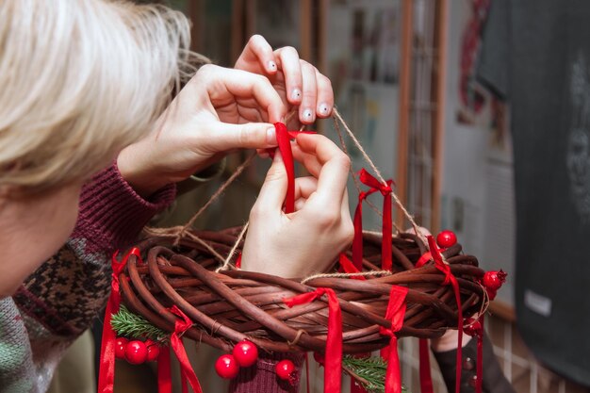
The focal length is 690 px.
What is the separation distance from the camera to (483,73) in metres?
1.49

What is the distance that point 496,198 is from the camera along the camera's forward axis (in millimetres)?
1621

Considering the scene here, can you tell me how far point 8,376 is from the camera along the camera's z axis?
85cm

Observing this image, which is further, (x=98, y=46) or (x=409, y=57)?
(x=409, y=57)

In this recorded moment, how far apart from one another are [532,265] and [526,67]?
0.41 m

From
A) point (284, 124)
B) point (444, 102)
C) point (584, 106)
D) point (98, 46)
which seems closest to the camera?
point (98, 46)

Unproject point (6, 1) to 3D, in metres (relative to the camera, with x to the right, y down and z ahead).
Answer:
(-0.20, -0.13, 0.47)

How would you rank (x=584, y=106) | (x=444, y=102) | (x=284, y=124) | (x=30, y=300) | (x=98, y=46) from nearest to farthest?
1. (x=98, y=46)
2. (x=284, y=124)
3. (x=30, y=300)
4. (x=584, y=106)
5. (x=444, y=102)

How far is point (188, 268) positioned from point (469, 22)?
121cm

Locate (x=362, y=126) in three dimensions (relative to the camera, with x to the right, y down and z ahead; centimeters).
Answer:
(20, -21, 205)

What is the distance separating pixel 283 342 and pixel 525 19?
1051 mm

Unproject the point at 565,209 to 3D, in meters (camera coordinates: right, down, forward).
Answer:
(0.53, 0.03, 1.35)

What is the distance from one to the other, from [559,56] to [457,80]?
37 cm

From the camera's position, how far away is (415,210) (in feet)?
6.31

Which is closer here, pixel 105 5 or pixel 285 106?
pixel 105 5

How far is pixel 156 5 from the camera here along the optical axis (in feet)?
2.56

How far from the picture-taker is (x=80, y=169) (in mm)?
510

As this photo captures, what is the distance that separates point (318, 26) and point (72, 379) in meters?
1.38

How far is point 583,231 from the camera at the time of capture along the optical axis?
1.31m

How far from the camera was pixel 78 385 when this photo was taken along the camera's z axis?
1261 millimetres

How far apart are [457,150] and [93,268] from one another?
108cm

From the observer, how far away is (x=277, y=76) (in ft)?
2.85

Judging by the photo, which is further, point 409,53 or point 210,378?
point 409,53
